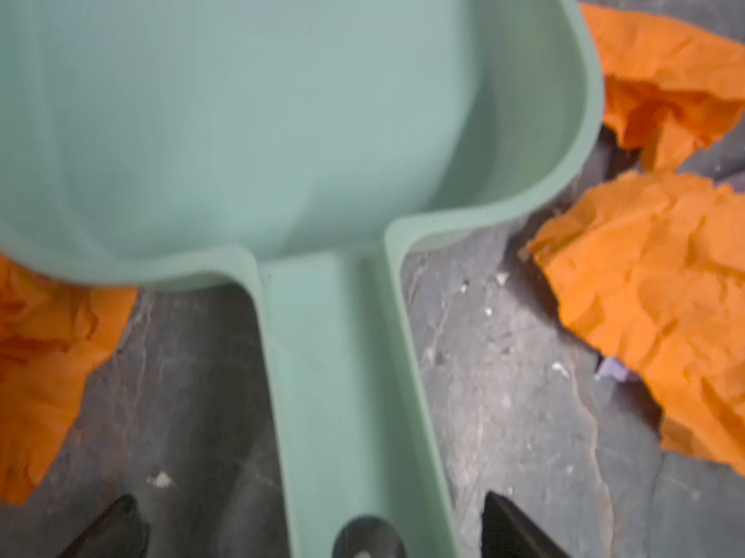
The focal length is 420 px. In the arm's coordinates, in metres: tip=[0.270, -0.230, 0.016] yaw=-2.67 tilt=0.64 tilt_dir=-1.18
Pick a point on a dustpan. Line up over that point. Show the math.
Dustpan: at (261, 86)
Spot straight below the gripper: (310, 518)
Offset right in the image ≈ -0.013 m
Offset up in the image ≈ 0.103 m
Image right, in the arm's axes = (cos(yaw), sin(yaw)) = (cos(-2.67), sin(-2.67)) = (-0.891, -0.454)
Image up, in the arm's axes = (-sin(yaw), cos(yaw)) = (0.454, -0.891)
Move = offset right × image right + offset up × image up = -0.013 × (-0.891, -0.454) + 0.103 × (0.454, -0.891) = (0.058, -0.086) m
Target = tip + move = (0.270, -0.230) + (0.058, -0.086) = (0.328, -0.316) m
Distance to move = √(0.058² + (-0.086)²) = 0.104 m
Lined up before moving (within 0.02 m)? 0.104 ≥ 0.02, so no
